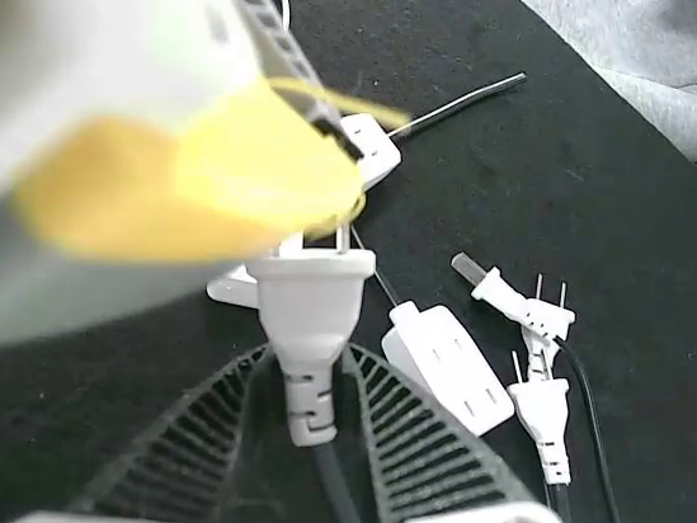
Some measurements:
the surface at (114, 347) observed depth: 17.9cm
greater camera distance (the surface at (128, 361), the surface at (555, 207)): the surface at (555, 207)
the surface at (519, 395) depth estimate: 22.7cm
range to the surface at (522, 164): 29.2cm
